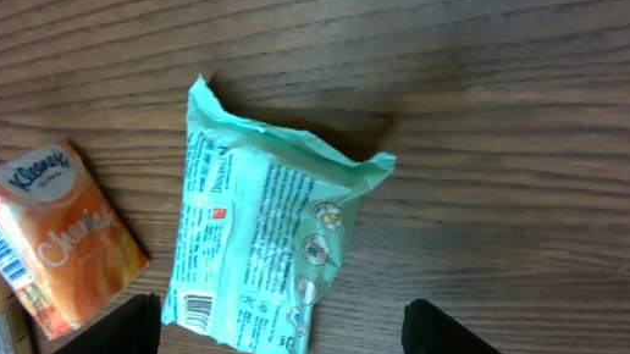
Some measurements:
Query: How far must you still advance to be level with the packet at [32, 206]?
Result: Roughly 6.7 cm.
Query: Let me know the depth of the crinkly teal plastic pouch at [274, 188].
Result: Roughly 14.4 cm.
Query: If I wanted my jaws lined up with the crinkly teal plastic pouch at [274, 188], how far would I slide sideways?
Result: 0.3 cm left.
